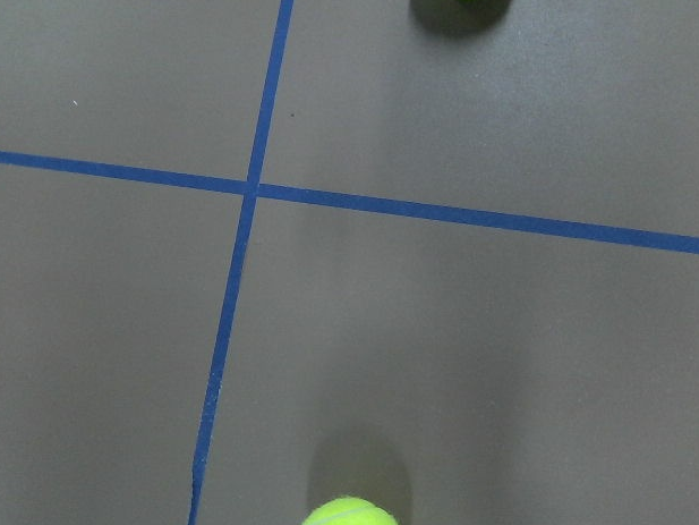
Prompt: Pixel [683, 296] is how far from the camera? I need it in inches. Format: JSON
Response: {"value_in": 12.6}

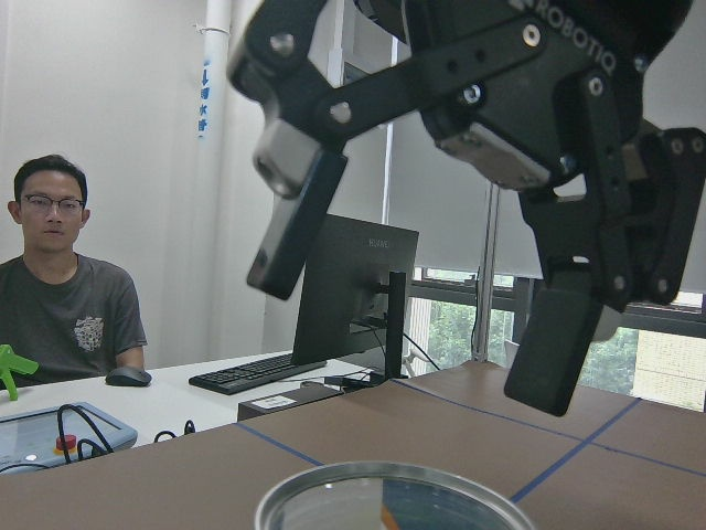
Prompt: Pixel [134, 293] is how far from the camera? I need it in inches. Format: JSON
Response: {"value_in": 61.9}

